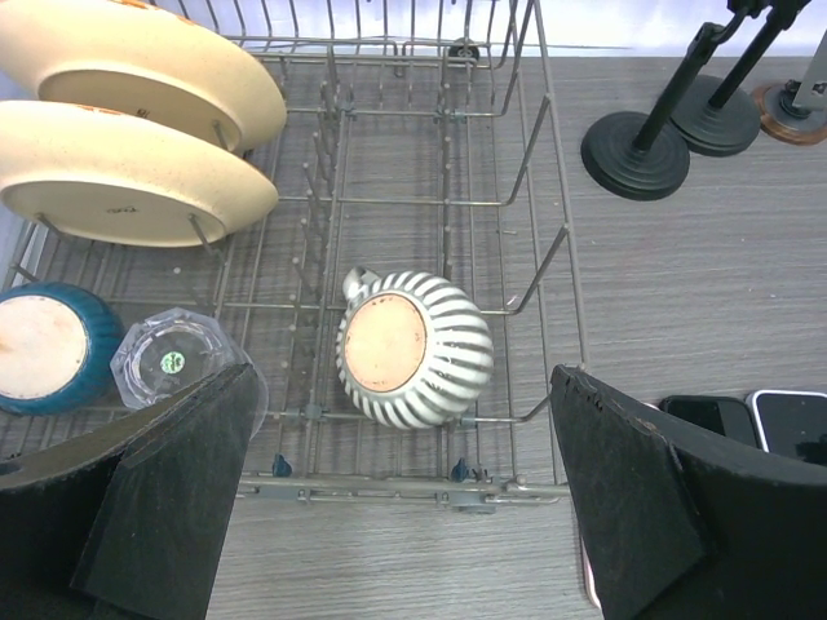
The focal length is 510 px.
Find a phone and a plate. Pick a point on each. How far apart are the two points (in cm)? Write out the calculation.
Phone: at (725, 416), depth ~ 41.1 cm
Plate: at (127, 57), depth ~ 30.9 cm
Gap in the image plane ~ 49.5 cm
Depth gap = 41.1 - 30.9 = 10.2 cm
Straight-line distance = sqrt(gap in the image plane**2 + depth gap**2) = sqrt(49.5**2 + 10.2**2) = 50.5 cm
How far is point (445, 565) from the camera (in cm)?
36.6
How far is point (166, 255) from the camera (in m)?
0.462
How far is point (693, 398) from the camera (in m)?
0.418
